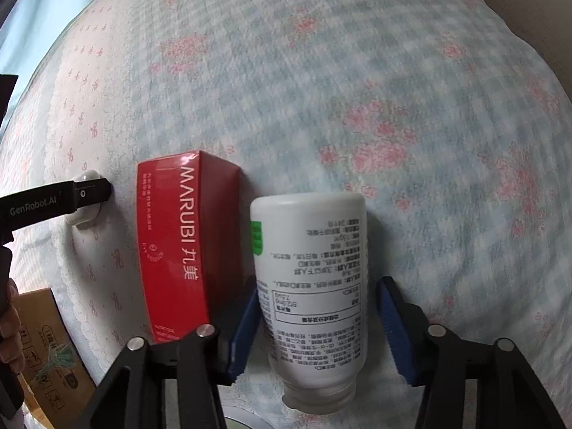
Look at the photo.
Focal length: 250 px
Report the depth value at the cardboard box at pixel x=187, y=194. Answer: 9.3 centimetres
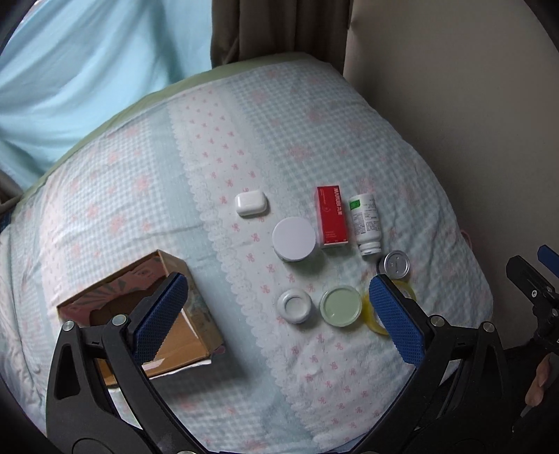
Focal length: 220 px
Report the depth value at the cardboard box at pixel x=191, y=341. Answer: 30.7 centimetres
